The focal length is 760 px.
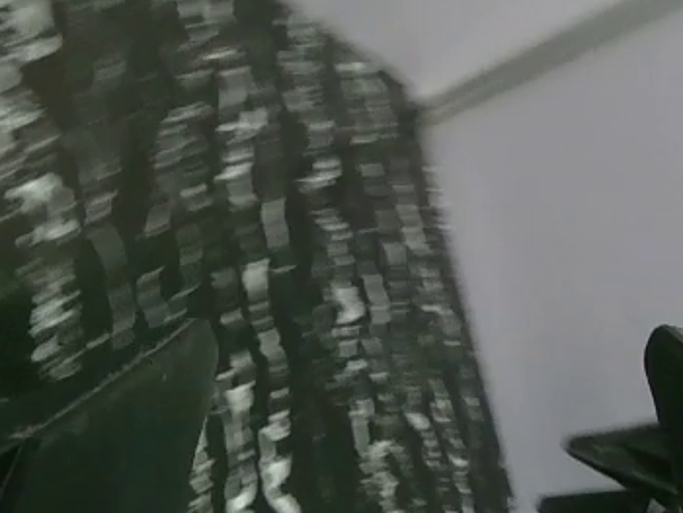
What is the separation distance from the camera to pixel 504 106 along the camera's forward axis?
3.347ft

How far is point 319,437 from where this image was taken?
631mm

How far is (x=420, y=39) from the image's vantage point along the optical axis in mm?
974

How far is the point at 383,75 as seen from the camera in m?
1.01

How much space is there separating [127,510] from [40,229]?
16.34 inches

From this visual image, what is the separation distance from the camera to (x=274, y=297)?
2.139ft

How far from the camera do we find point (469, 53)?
102.1 cm

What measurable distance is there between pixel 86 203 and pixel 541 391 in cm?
61.8

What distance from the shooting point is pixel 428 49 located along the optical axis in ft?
3.27

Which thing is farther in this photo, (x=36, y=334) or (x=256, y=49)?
(x=256, y=49)

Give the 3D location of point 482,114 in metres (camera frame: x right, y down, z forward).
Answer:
(0.197, -0.198, 1.040)

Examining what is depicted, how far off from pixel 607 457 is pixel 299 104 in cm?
48.8

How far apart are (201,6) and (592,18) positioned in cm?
51.7

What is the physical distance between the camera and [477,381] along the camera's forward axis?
2.928 feet

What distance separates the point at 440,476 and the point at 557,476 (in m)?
0.23

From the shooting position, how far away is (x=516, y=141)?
1003 millimetres

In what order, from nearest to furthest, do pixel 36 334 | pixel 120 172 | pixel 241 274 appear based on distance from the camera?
pixel 36 334 < pixel 120 172 < pixel 241 274

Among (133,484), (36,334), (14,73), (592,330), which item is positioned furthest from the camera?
(592,330)

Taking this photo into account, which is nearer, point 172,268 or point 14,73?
point 14,73

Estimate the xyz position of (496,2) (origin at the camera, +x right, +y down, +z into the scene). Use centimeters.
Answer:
(19.3, -31.6, 92.3)

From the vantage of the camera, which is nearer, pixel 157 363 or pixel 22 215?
pixel 157 363

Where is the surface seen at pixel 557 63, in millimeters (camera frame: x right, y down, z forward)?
(287, -258, 981)

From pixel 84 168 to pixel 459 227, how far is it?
58.1cm
